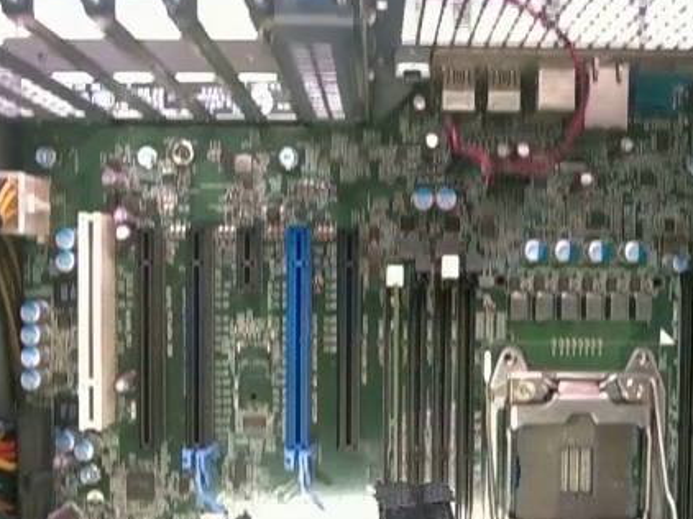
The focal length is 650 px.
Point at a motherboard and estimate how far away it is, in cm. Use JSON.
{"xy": [288, 319], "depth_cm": 26.7}
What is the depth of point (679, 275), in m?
0.274
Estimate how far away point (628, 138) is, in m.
0.273
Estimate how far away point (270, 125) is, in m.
0.269
